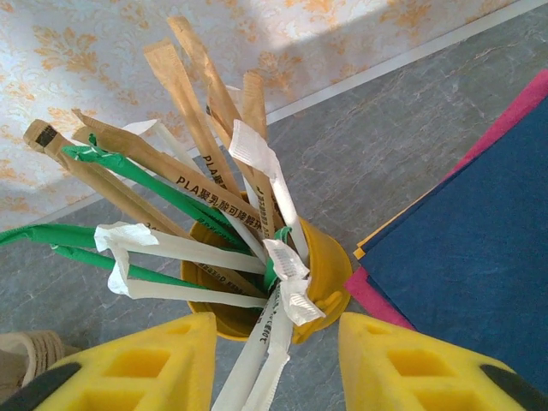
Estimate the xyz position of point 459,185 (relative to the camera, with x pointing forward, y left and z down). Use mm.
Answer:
(215, -117, -11)

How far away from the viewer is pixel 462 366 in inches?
2.47

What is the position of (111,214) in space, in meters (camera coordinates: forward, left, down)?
(0.439, 0.219, 0.016)

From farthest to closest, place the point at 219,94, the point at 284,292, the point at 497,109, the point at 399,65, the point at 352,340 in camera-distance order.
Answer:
the point at 399,65 → the point at 497,109 → the point at 219,94 → the point at 284,292 → the point at 352,340

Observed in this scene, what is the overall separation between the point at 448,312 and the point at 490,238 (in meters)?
0.051

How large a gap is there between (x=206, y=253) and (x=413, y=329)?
13.2cm

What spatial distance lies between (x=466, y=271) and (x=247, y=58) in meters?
0.268

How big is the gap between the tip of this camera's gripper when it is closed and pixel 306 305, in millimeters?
10

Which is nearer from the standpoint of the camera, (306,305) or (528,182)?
(306,305)

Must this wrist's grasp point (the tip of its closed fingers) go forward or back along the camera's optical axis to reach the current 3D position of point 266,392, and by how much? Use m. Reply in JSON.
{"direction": "forward", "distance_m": 0.026}

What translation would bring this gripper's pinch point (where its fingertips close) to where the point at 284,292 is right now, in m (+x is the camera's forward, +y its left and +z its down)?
(0.007, -0.002, -0.008)

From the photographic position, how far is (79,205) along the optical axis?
1.562 feet

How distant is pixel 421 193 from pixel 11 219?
586 millimetres

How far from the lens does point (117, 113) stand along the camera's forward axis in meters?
0.364

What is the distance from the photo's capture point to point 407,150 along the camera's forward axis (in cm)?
30.6

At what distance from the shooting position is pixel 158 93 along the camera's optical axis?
349 mm

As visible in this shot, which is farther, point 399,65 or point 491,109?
point 399,65

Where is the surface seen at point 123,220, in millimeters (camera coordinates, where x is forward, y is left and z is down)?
(427, 197, 23)

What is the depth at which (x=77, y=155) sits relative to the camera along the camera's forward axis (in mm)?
159

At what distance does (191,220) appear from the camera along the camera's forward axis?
0.384 meters

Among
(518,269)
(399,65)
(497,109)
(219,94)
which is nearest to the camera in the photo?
(219,94)

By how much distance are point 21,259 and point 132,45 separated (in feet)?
1.273

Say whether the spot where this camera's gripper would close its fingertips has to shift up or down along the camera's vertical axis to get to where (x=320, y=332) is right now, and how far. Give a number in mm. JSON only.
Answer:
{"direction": "down", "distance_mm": 77}

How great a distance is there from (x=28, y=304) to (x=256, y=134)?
1.638ft

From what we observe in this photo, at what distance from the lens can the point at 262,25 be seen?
0.988 feet

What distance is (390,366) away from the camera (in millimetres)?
63

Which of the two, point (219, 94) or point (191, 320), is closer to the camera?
point (191, 320)
